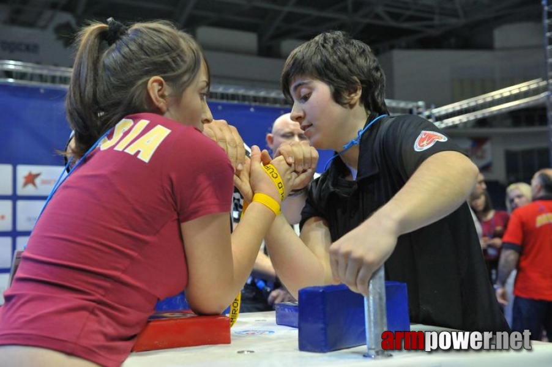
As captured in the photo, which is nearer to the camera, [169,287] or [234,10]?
[169,287]

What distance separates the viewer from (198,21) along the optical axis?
38.4ft

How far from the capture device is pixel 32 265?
86cm

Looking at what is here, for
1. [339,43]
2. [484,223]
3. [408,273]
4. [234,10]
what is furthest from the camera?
[234,10]

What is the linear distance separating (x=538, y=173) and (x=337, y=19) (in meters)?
7.86

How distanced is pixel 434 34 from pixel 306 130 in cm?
1247

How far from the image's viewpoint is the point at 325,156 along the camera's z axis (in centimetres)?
367

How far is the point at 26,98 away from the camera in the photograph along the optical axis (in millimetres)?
3002

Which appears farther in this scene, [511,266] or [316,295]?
[511,266]

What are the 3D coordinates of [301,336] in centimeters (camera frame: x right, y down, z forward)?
(4, 23, 85)

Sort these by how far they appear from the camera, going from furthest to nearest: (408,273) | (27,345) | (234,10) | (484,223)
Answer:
1. (234,10)
2. (484,223)
3. (408,273)
4. (27,345)

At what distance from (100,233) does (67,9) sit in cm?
1065

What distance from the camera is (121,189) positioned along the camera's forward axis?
34.3 inches

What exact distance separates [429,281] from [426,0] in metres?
10.7

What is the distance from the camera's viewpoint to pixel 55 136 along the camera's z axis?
304 cm

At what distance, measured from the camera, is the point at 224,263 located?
0.95m

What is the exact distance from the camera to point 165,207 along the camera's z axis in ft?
2.93

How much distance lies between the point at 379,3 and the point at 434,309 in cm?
998

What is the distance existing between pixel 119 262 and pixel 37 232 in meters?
0.16

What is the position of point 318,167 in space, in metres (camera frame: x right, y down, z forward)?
(0.27, -0.10, 3.67)

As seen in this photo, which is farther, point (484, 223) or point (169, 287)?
point (484, 223)

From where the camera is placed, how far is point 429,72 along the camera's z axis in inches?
521

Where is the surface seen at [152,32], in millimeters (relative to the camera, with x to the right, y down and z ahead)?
(-227, -276, 1051)
